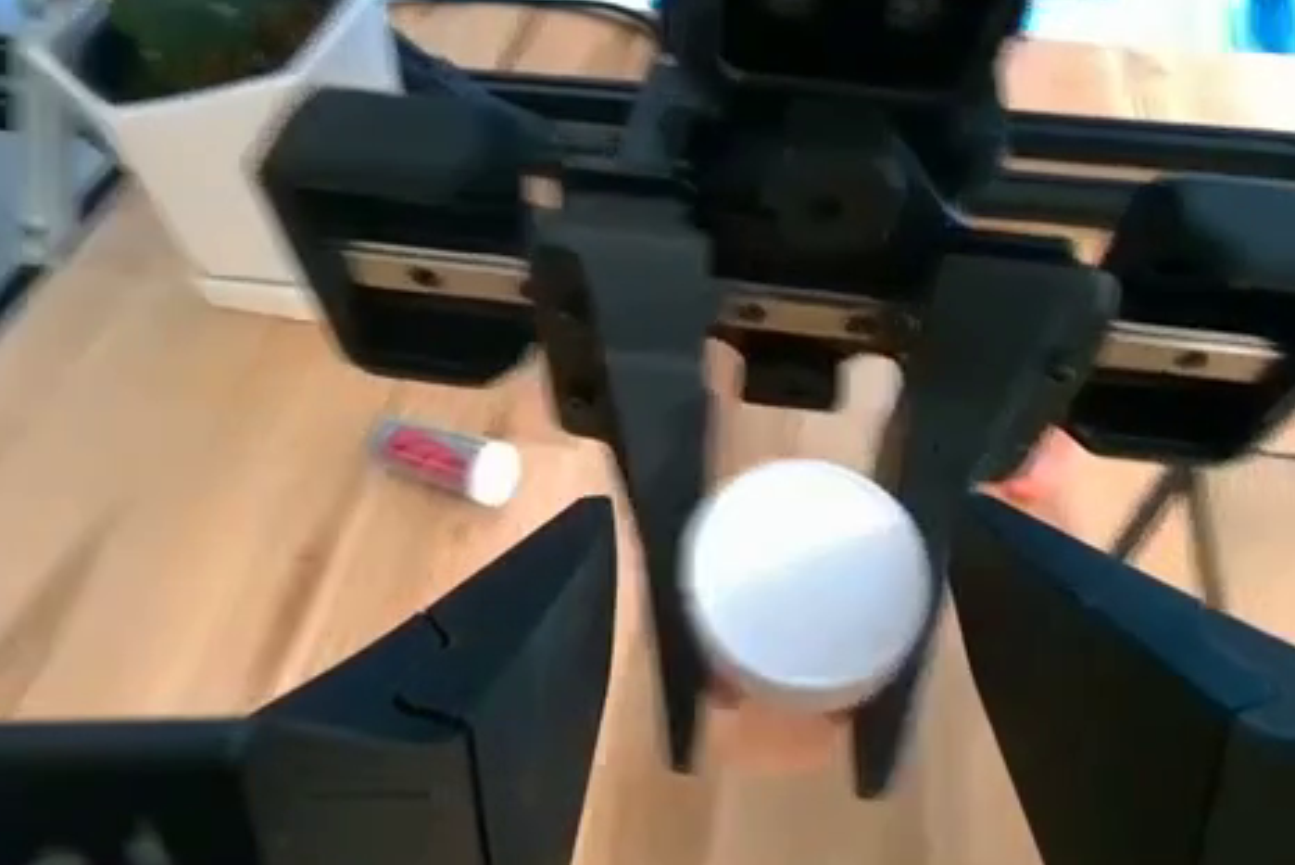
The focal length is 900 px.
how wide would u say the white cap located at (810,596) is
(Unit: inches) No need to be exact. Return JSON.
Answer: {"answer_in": 1}
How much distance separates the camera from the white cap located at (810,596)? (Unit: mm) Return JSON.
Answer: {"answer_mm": 94}
